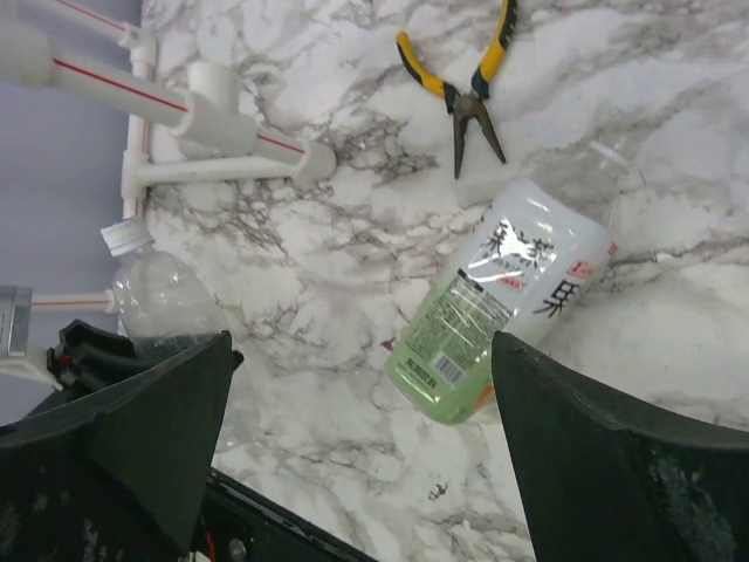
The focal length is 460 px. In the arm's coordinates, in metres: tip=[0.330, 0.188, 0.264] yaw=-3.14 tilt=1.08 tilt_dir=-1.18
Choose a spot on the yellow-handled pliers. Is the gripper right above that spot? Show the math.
Yellow-handled pliers: at (464, 105)
Spot straight below the gripper: (558, 329)
Offset right in the image ≈ -0.062 m
Offset up in the image ≈ 0.186 m
Image right, in the arm's axes = (cos(yaw), sin(yaw)) = (cos(-3.14), sin(-3.14)) = (-1.000, -0.002)
Image up, in the arm's axes = (-sin(yaw), cos(yaw)) = (0.002, -1.000)
Move = offset right × image right + offset up × image up = -0.062 × (-1.000, -0.002) + 0.186 × (0.002, -1.000) = (0.062, -0.186) m
Target = tip + move = (0.330, 0.188) + (0.062, -0.186) = (0.392, 0.002) m
Length of the move = √(0.062² + (-0.186)²) = 0.196 m
Lined up (within 0.02 m)? 0.196 ≥ 0.02, so no
